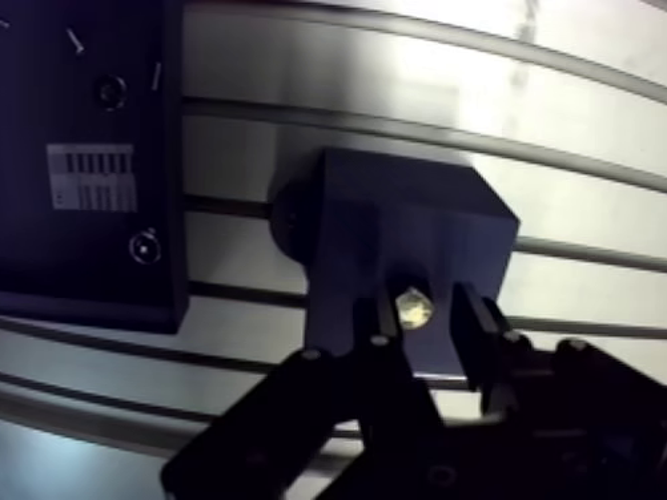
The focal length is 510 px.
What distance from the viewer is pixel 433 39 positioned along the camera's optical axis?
0.220 meters

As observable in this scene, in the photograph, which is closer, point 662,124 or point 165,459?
point 662,124

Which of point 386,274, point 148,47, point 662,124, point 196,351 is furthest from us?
point 196,351

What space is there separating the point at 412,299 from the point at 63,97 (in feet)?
0.621

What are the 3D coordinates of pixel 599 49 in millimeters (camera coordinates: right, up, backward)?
(133, 100, -216)

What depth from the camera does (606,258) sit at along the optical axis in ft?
0.890

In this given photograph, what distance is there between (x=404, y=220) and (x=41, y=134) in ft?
0.608

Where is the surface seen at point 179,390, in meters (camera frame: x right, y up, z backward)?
(-0.098, -0.089, -0.305)

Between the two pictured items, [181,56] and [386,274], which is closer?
[386,274]

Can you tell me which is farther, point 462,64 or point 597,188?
point 597,188

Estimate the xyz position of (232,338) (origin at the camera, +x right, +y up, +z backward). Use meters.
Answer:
(-0.058, -0.051, -0.287)

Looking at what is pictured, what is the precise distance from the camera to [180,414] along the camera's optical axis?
319 millimetres

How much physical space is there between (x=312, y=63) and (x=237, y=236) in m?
0.095

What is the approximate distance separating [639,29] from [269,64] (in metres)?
0.189

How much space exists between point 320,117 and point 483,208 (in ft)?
0.305

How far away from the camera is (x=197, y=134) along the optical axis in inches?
9.31

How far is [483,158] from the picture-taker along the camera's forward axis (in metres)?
0.242

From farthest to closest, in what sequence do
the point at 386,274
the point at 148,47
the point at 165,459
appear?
the point at 165,459, the point at 148,47, the point at 386,274

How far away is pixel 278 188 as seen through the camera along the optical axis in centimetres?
24.9

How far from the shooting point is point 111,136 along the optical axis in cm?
22.8

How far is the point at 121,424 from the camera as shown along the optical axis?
1.049 feet

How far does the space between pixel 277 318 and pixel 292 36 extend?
0.492 feet

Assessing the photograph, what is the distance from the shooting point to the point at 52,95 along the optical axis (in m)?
0.217
